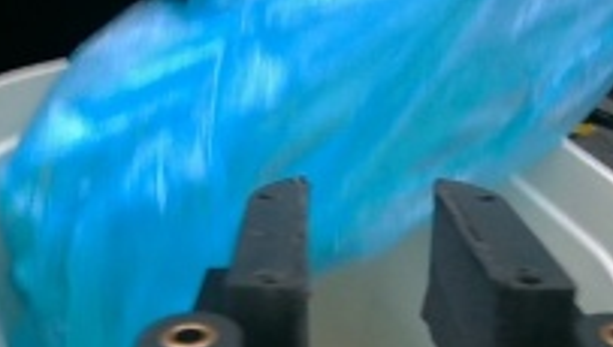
How much distance separates the camera from the surface at (466,19) (inches)? Answer: 6.7
Tell me whether the surface at (288,239) is closer to the camera than the surface at (158,227). Yes or no? Answer: yes
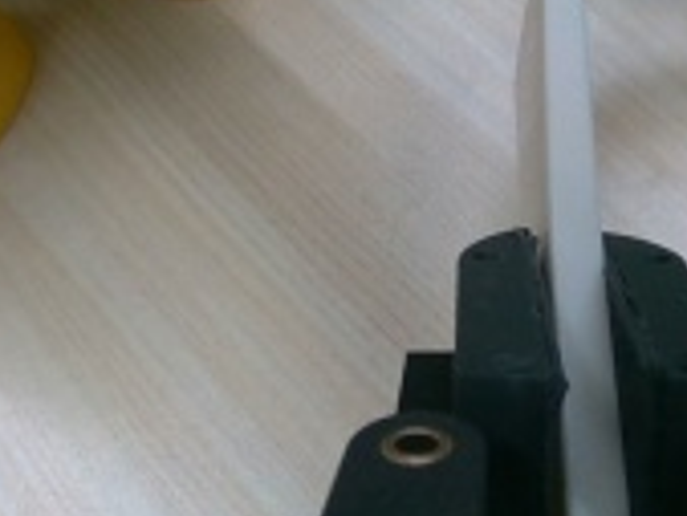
How much distance separates the camera from the surface at (46,323) (inches)? Answer: 7.3
Tell me whether the surface at (128,103) is closer to the camera than the surface at (575,489). Yes or no? Answer: no
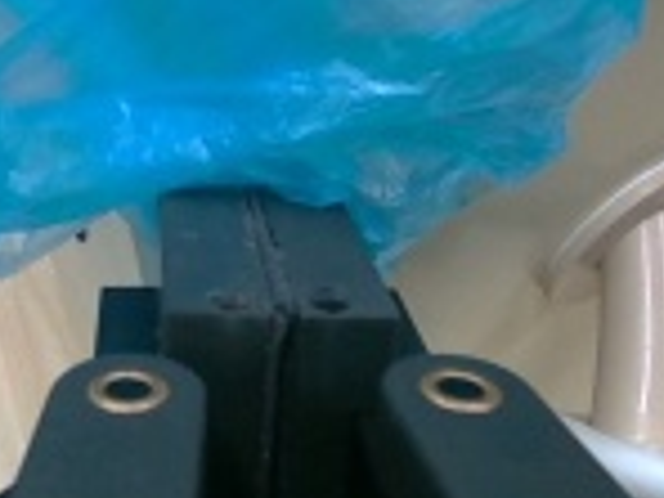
How much distance separates the camera from the surface at (374,51) (inches)? Answer: 3.7
Tell me whether the surface at (6,51) is closer to the camera than the surface at (24,415). Yes or no? Answer: yes
